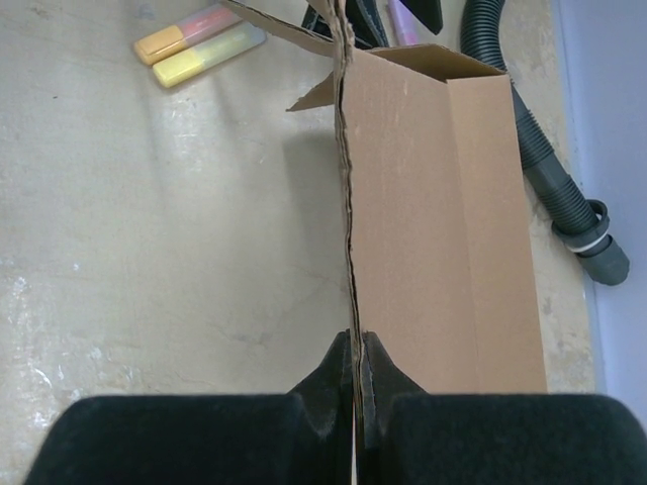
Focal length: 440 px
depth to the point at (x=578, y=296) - 0.577m.
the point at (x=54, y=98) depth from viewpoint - 0.423m.
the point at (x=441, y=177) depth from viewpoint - 0.264m.
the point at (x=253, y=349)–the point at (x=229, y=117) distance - 0.239m.
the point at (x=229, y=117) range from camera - 0.464m.
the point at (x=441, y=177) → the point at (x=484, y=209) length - 0.046m.
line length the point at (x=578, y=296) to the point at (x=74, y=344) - 0.603m.
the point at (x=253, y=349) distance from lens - 0.458m.
